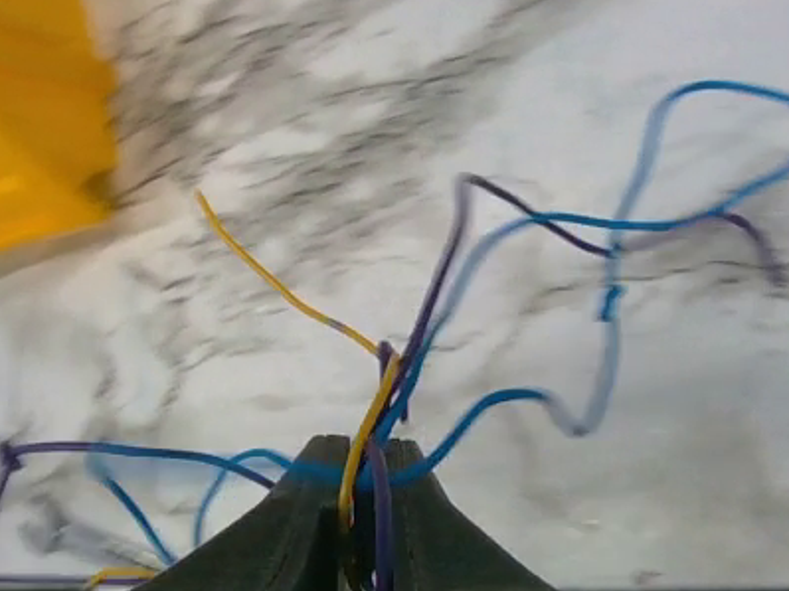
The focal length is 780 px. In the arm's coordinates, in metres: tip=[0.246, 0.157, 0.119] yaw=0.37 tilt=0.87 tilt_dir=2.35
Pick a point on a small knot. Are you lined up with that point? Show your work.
Small knot: at (613, 293)
Spot straight below the gripper: (521, 390)
Gap right in the image ≈ 0.029 m
Gap up in the image ≈ 0.030 m
Image right, in the arm's axes = (cos(yaw), sin(yaw)) = (cos(0.37), sin(0.37)) = (0.932, 0.362)
Image up, in the arm's axes = (-sin(yaw), cos(yaw)) = (-0.362, 0.932)
Move = gap right × image right + gap up × image up = 0.029 × (0.932, 0.362) + 0.030 × (-0.362, 0.932) = (0.016, 0.038) m
Target = tip + move = (0.246, 0.157) + (0.016, 0.038) = (0.262, 0.195) m
Length of the move = √(0.016² + 0.038²) = 0.041 m
Lined up (within 0.02 m)? 0.041 ≥ 0.02, so no
